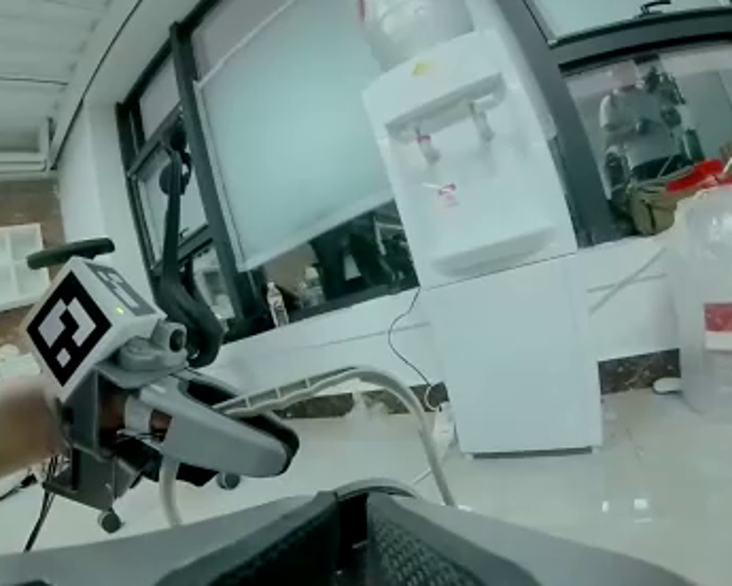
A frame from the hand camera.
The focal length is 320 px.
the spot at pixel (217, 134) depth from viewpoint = 5.6 ft
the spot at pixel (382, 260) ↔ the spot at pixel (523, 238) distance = 3.0 ft
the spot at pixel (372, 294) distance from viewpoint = 4.6 ft
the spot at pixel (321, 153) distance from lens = 4.7 ft
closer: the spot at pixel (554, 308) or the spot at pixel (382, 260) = The spot at pixel (554, 308)
